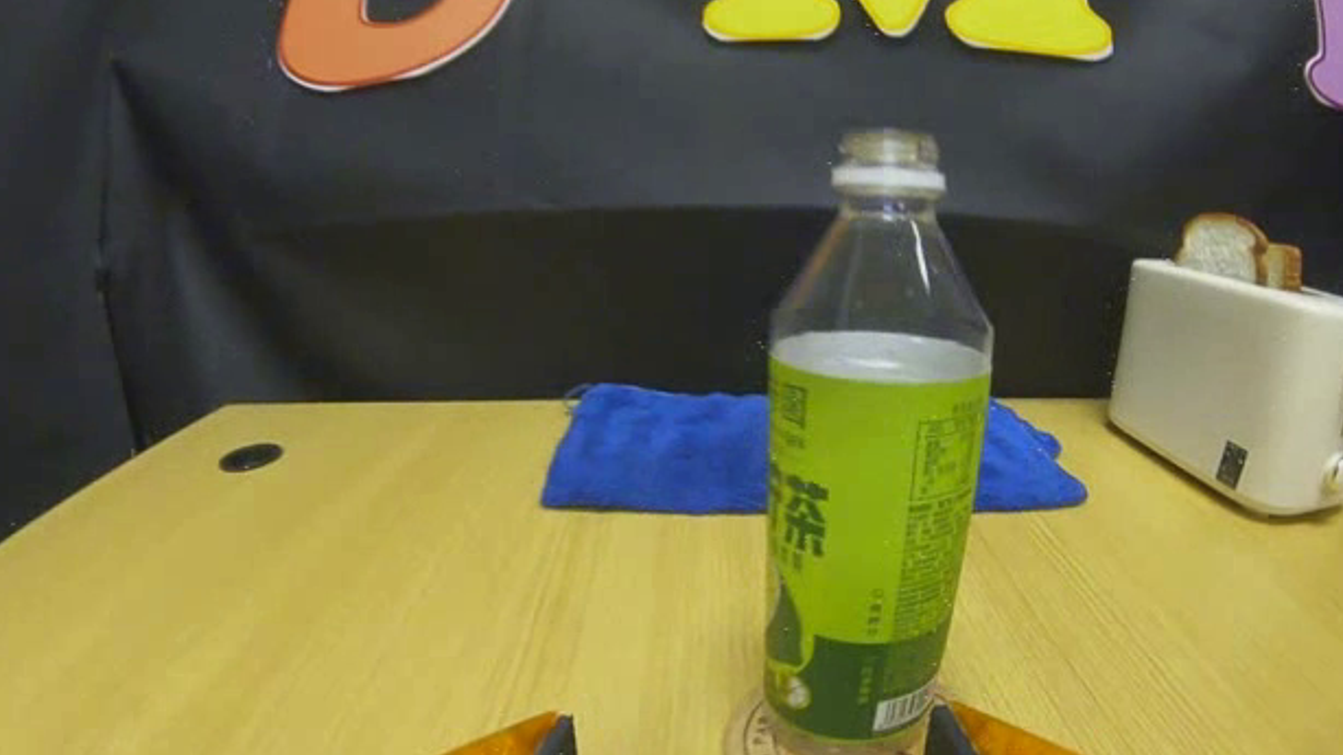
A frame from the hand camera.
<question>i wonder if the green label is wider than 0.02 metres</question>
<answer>Yes.</answer>
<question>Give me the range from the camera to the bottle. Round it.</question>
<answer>0.15 metres.</answer>
